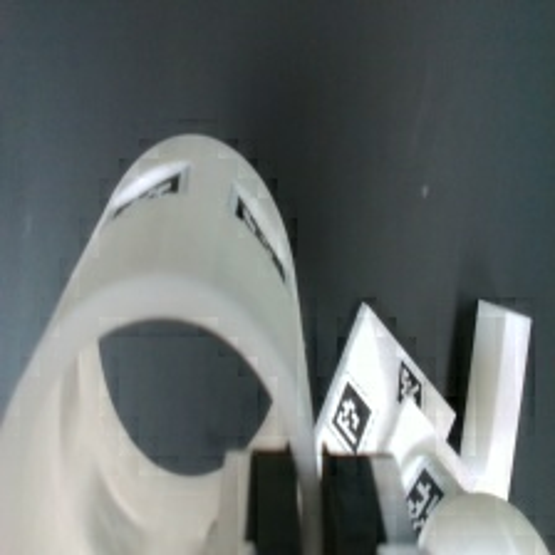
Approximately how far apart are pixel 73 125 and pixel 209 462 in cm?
15.2

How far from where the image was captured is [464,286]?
0.30 m

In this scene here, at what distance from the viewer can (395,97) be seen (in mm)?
280

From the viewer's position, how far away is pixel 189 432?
27.0cm

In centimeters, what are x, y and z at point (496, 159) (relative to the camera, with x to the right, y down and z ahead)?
(16.3, -4.8, 29.8)

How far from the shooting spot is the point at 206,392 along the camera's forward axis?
270mm

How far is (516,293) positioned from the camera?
309 millimetres

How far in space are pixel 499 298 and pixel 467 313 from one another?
0.03 m

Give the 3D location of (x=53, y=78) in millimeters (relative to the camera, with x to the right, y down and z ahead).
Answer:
(-140, -67, 241)

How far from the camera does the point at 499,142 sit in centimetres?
29.7

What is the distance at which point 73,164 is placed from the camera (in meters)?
0.25

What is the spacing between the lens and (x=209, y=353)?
269mm

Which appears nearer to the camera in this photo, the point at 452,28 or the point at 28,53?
the point at 28,53

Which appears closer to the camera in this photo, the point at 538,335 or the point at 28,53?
the point at 28,53

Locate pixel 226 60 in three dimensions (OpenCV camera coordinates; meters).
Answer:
(-0.036, -0.079, 0.259)

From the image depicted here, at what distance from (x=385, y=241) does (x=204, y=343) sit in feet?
0.45

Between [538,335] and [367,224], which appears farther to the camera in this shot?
[538,335]

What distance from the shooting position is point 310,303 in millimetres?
279

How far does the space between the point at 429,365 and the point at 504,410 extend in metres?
0.05

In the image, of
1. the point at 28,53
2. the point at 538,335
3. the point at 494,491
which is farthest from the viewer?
the point at 538,335

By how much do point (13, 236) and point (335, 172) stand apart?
0.685 feet

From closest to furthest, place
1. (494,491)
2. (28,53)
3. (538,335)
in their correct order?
(28,53) < (494,491) < (538,335)

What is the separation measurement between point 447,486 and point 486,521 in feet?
0.11
